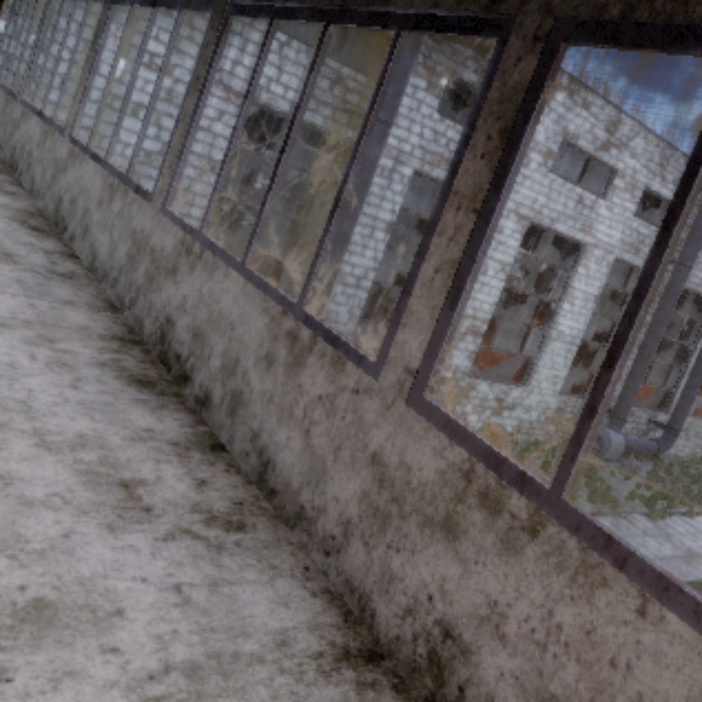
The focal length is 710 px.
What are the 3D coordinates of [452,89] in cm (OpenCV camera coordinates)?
(449, -1123, 2947)

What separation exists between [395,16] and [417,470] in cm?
210

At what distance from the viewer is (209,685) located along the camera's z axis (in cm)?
225

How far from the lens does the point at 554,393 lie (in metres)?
23.6

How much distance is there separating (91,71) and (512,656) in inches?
288

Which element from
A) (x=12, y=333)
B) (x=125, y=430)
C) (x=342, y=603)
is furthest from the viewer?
(x=12, y=333)

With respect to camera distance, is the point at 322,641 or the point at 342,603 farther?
the point at 342,603

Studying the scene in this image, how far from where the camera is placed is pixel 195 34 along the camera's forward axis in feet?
46.0

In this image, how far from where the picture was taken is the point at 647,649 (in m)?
1.79

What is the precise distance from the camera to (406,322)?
9.25ft

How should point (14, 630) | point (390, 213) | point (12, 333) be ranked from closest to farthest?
point (14, 630) → point (12, 333) → point (390, 213)

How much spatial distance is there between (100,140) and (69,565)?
1289cm

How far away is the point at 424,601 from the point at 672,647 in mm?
948

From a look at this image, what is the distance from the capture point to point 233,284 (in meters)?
4.12

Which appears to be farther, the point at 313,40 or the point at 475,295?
the point at 313,40

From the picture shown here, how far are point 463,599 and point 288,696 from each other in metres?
0.61

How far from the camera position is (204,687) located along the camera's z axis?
224 cm

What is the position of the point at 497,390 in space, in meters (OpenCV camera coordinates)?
(4.76, 1.24, 22.13)

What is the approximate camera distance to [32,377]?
3.94m

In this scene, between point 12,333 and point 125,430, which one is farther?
point 12,333

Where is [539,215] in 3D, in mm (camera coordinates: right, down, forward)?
(5655, -4024, 20188)

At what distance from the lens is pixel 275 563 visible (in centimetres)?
297

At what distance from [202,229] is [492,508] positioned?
2.99m
